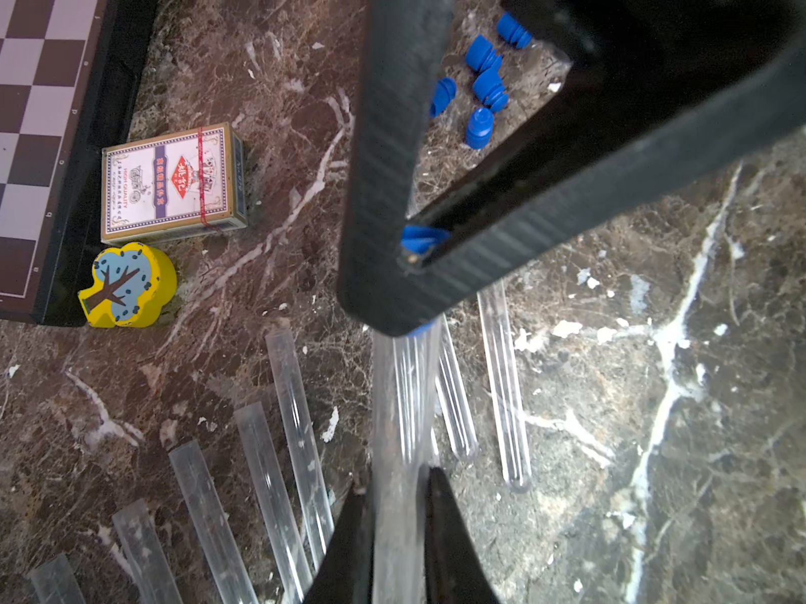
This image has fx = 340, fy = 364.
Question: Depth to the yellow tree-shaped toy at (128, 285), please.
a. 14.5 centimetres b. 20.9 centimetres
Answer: b

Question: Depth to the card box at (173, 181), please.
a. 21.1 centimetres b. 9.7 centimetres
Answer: a

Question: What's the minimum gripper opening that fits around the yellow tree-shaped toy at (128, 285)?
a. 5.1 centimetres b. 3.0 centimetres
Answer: a

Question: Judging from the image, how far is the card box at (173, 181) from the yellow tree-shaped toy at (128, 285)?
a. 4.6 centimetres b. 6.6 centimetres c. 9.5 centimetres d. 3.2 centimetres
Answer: b

